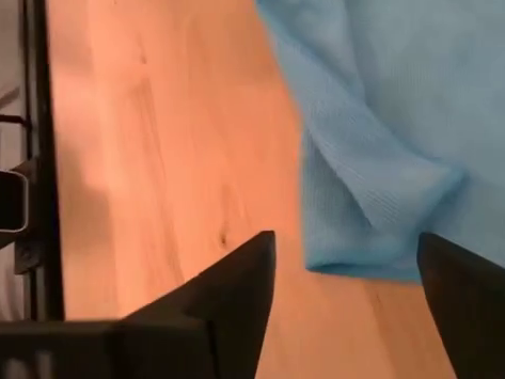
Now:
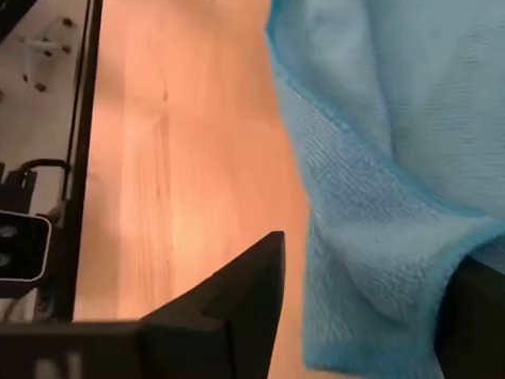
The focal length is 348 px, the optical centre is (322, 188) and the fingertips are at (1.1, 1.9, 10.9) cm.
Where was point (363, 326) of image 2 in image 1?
[356, 236]
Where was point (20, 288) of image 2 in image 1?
[5, 241]
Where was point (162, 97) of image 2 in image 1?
[140, 61]
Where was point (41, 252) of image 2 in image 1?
[19, 205]
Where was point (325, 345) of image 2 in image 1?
[324, 250]
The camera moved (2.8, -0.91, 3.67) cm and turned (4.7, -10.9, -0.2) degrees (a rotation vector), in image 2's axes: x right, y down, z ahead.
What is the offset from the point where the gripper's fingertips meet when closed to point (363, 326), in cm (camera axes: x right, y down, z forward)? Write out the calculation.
In image 1: (356, 236)
Lens distortion: small
Without the rotation = (356, 236) rotated by (-4.7, 10.9, 0.2) degrees = (426, 268)
Disparity in x = 426 - 363 = 63 px
Pixels from centre = 426 - 322 = 104 px
Depth = (focal length * move right - pixels from centre * move ahead) / disparity = (348 * 2.8 - 104 * 3.67) / 63 = (974.4 - 381.68) / 63 = 592.72 / 63 = 9.4 cm
Right of the camera = (x - centre x) * depth / focal length = (363 - 322) * 9.4 / 348 = 1.1 cm
Down from the camera = (y - centre y) * depth / focal length = (326 - 188) * 9.4 / 348 = 3.7 cm
From the fingertips = (right, down, depth) - fingertips = (1.1, 3.7, 9.4) - (1.1, 1.9, 10.9) = (0.0, 1.8, -1.5) cm
Between the fingers? maybe
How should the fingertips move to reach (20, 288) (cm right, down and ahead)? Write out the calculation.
In image 1: (5, 241)
Lens distortion: small
Without the rotation = (5, 241) rotated by (-4.7, 10.9, 0.2) degrees = (106, 261)
Disparity in x = 106 - 20 = 86 px
Pixels from centre = 106 - 322 = -216 px
Depth = (focal length * move right - pixels from centre * move ahead) / disparity = (348 * 2.8 - (-216) * 3.67) / 86 = (974.4 - (-792.72)) / 86 = 1767.12 / 86 = 20.5 cm
Right of the camera ≈ -18.0 cm
Down from the camera ≈ 6.0 cm
From the fingertips = (right, down, depth) - fingertips = (-18.0, 6.0, 20.5) - (1.1, 1.9, 10.9) = (-19.1, 4.1, 9.6) cm
Between the fingers? no
